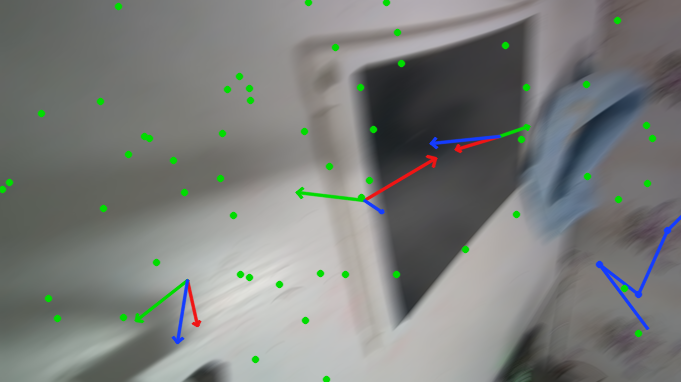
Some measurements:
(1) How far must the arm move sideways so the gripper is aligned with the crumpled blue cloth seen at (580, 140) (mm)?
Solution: Right 269mm
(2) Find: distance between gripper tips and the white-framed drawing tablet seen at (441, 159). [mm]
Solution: About 136mm
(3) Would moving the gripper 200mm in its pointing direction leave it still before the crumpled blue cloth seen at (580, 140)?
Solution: Yes
